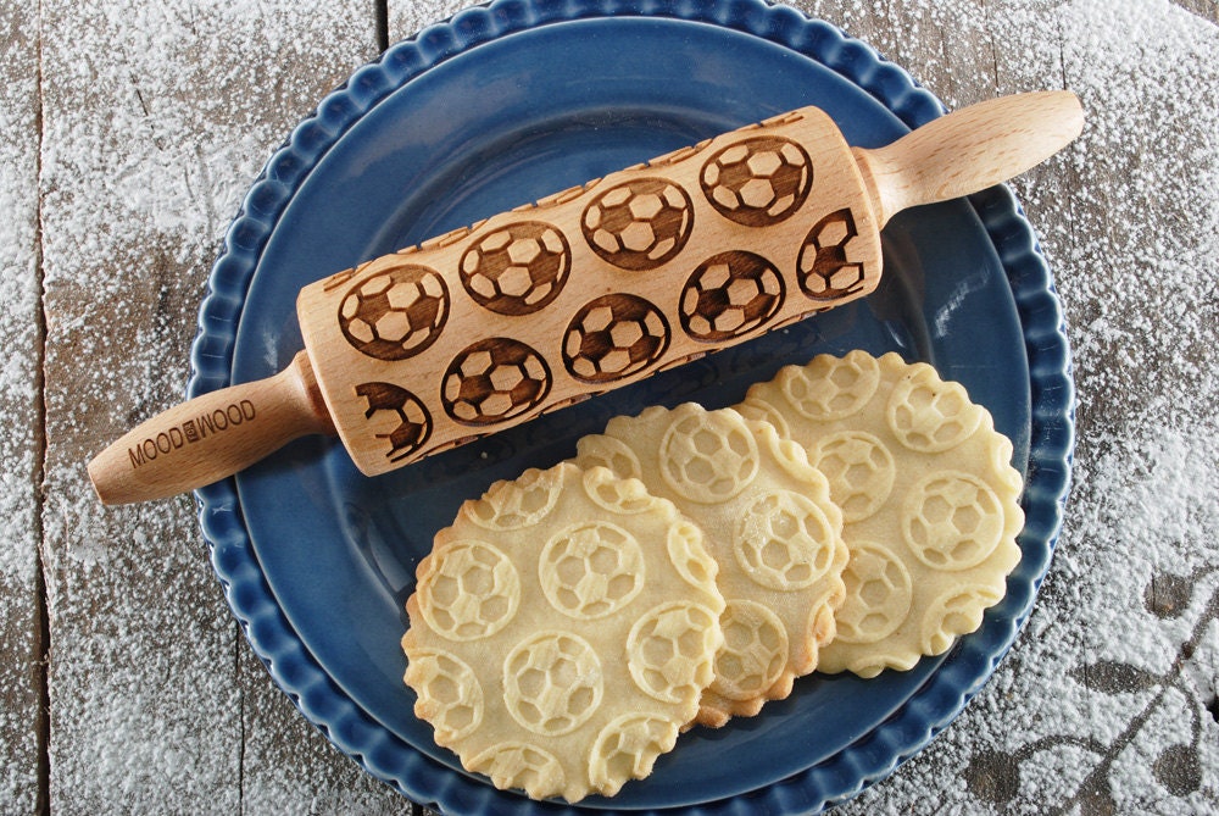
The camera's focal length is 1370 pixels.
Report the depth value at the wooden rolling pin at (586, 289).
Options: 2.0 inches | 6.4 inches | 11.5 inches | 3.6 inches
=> 11.5 inches
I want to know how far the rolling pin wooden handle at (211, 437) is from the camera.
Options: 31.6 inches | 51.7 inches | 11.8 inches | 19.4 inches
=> 11.8 inches
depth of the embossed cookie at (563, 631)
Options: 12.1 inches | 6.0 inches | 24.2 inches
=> 12.1 inches
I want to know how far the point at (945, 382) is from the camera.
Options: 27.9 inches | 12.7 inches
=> 12.7 inches
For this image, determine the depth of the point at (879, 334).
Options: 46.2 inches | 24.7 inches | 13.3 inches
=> 13.3 inches
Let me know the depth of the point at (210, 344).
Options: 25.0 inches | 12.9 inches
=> 12.9 inches
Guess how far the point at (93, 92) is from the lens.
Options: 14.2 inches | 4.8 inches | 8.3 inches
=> 14.2 inches
